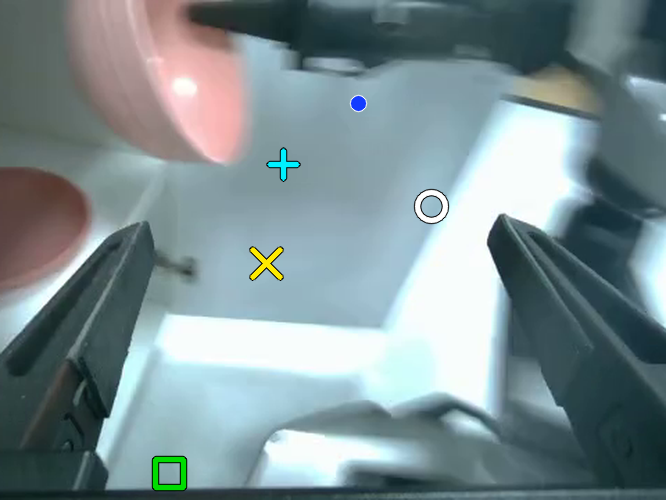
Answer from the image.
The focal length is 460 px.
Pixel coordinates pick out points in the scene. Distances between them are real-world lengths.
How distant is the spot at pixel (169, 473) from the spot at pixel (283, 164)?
roughly 19.5 inches

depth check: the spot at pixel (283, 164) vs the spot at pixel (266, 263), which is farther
the spot at pixel (266, 263)

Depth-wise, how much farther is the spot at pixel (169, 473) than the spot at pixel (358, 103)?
roughly 5.3 inches

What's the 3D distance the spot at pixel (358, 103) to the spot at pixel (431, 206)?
roughly 7.3 inches

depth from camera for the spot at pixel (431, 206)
roughly 25.0 inches

